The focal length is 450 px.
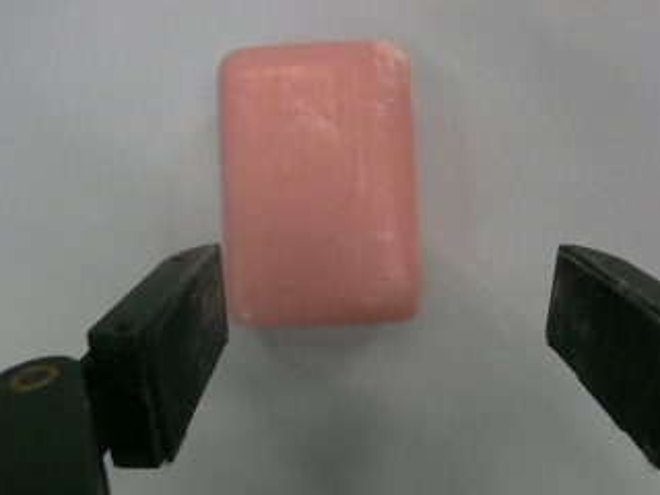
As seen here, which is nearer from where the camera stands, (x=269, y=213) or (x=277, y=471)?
(x=269, y=213)

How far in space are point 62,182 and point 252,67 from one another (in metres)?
0.080

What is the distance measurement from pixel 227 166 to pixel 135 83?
0.192ft

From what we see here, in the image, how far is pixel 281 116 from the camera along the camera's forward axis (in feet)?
0.377

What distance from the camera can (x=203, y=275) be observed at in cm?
8.6

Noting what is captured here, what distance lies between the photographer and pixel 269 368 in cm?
14.3

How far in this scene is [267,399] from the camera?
5.63 inches

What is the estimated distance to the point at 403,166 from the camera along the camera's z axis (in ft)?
0.375

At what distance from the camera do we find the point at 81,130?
15.0 cm

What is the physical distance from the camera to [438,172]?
0.140 m

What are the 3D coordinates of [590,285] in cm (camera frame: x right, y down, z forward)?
(4.8, 0.7, 8.0)

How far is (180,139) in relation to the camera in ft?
0.483

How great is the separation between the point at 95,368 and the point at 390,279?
68 mm

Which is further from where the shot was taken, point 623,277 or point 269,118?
point 269,118

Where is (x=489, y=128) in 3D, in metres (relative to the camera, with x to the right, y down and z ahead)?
(0.051, -0.038, 0.139)

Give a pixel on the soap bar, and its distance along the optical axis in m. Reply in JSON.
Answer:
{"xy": [320, 180], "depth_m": 0.114}

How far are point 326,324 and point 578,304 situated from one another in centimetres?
6.1
